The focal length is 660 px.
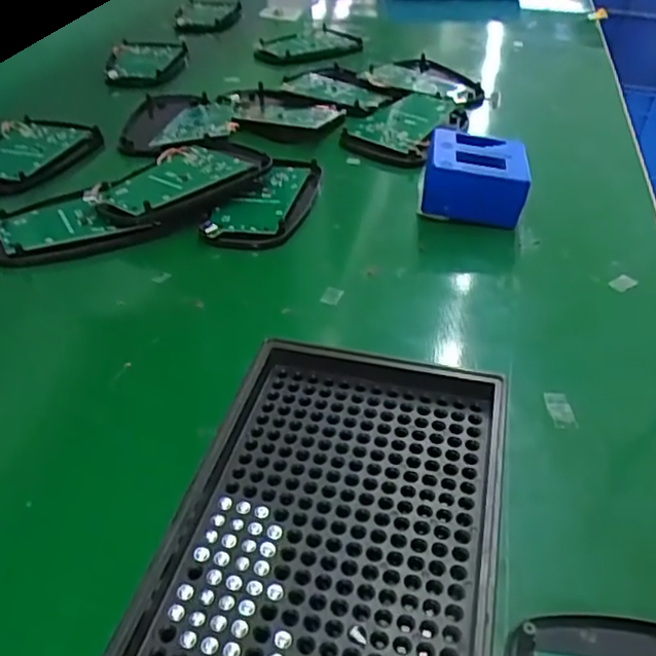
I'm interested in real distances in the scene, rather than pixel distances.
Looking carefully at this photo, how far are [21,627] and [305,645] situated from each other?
85 mm

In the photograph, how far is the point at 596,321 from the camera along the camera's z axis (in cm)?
29.8

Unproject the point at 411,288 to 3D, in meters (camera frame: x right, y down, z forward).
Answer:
(0.040, -0.019, 0.317)

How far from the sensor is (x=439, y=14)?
0.709 metres

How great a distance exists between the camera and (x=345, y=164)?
41.6 centimetres

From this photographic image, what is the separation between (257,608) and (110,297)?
17.6 centimetres

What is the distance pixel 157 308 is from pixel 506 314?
15.9cm

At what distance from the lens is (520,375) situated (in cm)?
27.0

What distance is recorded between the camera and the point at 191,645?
170 mm

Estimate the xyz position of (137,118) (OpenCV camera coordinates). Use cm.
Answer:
(-14.0, -15.4, 48.7)

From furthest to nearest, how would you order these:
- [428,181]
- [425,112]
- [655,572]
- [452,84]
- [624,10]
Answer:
[624,10] → [452,84] → [425,112] → [428,181] → [655,572]

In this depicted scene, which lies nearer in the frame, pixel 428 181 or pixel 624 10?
pixel 428 181

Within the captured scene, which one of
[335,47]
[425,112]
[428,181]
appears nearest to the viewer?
[428,181]

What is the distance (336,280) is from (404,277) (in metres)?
0.034

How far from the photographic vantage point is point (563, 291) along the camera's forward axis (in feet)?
1.050

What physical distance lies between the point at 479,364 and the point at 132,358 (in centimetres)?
14.5

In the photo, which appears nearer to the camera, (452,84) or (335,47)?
(452,84)

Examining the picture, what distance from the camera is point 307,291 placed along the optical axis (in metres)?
0.312

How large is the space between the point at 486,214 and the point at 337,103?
0.575ft

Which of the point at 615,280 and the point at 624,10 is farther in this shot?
the point at 624,10

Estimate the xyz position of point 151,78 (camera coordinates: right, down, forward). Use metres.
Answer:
(-0.143, -0.202, 0.535)

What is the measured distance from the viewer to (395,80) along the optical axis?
51.7 centimetres

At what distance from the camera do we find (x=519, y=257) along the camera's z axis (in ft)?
1.113
